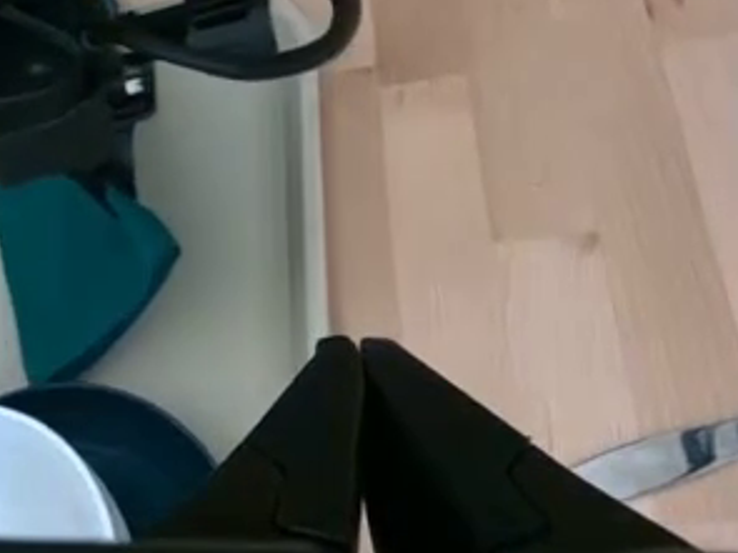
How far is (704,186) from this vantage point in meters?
0.393

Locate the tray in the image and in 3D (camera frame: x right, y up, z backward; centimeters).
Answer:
(216, 231), at (-8.1, 2.4, -41.8)

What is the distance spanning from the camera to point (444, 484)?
0.068 metres

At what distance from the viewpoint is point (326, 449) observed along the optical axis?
73 millimetres

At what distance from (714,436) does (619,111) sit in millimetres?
160

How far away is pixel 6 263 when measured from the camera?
16.71 inches

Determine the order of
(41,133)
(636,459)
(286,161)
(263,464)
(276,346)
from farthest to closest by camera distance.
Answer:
(286,161), (276,346), (636,459), (41,133), (263,464)

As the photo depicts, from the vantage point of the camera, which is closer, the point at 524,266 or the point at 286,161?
the point at 524,266

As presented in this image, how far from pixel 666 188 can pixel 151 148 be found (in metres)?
0.266

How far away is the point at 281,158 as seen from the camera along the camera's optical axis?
0.428 meters

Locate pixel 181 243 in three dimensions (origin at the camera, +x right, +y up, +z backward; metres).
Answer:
(-0.100, 0.017, -0.418)

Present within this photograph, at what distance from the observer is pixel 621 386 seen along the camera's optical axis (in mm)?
363

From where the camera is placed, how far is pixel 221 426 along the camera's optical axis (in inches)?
14.85

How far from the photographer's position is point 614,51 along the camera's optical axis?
0.428 meters

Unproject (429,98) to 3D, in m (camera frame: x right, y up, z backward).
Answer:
(0.030, 0.094, -0.433)

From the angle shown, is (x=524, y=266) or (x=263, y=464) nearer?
(x=263, y=464)

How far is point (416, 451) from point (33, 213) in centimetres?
41.0

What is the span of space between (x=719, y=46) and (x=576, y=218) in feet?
0.386
